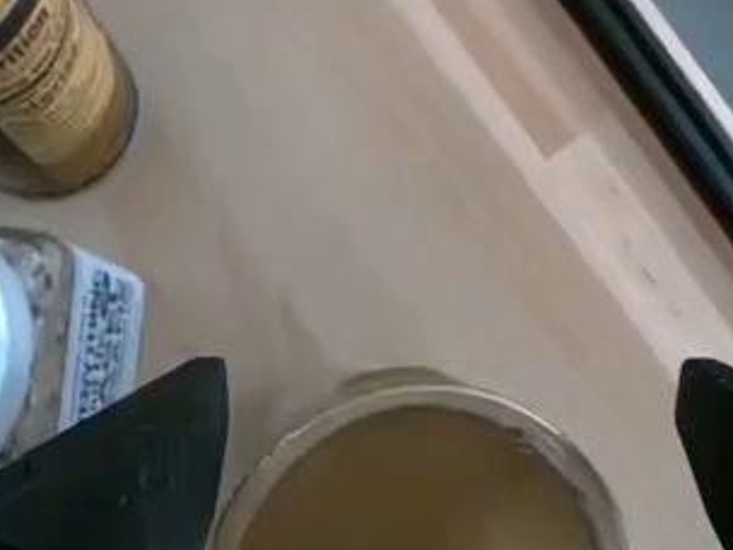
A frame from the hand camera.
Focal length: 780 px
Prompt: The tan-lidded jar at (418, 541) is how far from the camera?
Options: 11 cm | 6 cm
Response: 11 cm

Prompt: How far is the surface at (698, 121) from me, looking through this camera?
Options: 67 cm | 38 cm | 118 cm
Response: 38 cm

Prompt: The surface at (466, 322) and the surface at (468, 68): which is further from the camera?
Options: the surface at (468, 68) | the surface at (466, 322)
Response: the surface at (468, 68)

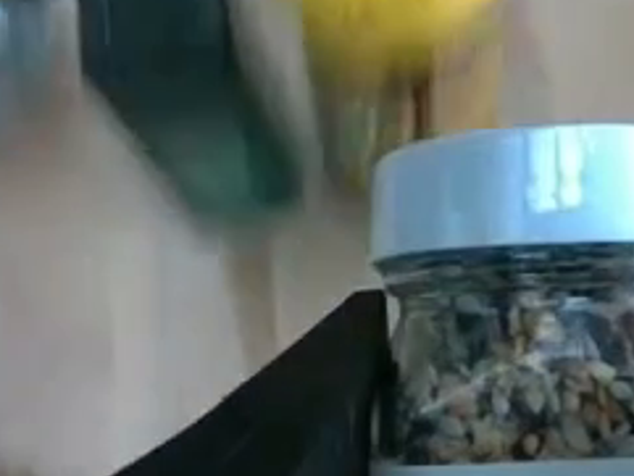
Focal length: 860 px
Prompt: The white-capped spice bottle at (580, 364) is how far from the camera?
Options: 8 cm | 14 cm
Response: 8 cm

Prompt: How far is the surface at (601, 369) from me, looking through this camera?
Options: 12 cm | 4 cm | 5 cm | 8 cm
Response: 8 cm

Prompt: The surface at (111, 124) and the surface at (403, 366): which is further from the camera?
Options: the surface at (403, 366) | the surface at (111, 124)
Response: the surface at (111, 124)

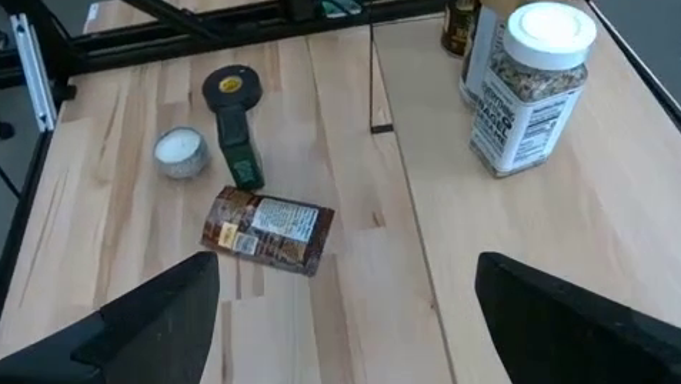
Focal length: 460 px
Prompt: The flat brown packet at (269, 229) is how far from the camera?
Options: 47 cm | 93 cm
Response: 47 cm

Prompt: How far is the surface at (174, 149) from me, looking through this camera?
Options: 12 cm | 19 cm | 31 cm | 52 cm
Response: 52 cm

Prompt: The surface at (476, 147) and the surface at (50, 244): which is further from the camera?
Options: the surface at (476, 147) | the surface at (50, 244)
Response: the surface at (50, 244)

